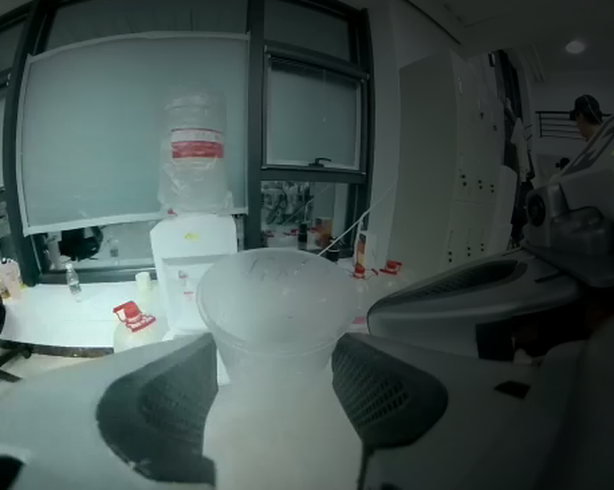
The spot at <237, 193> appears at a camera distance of 1.23 meters.
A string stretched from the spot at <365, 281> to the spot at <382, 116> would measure 1.22 meters.
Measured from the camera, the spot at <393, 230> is 1.44 meters away.
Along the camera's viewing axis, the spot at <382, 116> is 1.36 meters out.
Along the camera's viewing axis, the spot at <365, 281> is 1.25 meters out.
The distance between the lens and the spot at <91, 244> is 0.93 meters.
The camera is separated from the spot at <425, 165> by 1.14 meters.
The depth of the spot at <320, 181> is 1.40 meters.
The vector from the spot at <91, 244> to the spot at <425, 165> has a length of 2.26 meters.
